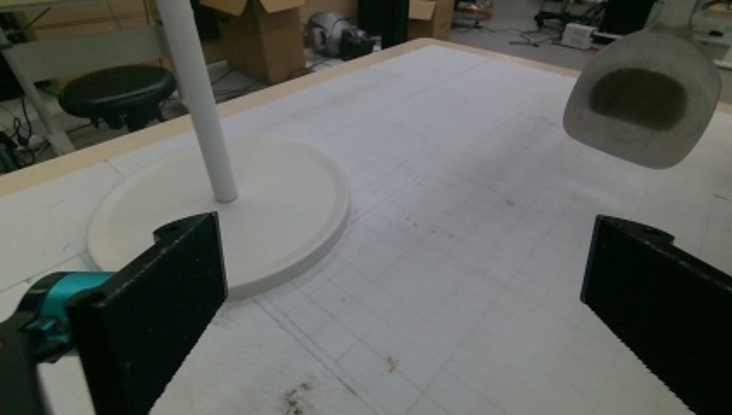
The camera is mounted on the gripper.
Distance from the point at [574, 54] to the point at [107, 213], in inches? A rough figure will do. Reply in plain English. The segment joining the point at [107, 213] and the point at [574, 54] has a length of 126 inches.
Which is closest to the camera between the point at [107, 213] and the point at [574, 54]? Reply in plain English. Between the point at [107, 213] and the point at [574, 54], the lens is nearest to the point at [107, 213].
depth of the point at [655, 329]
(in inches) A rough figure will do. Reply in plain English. The z-distance from the camera to the point at [655, 329] is 3 inches.
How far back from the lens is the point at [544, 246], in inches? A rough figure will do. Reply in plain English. The point at [544, 246] sits 12 inches from the camera.
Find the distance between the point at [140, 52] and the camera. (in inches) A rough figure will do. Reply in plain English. From the viewpoint of this photo, the point at [140, 52] is 66 inches away.
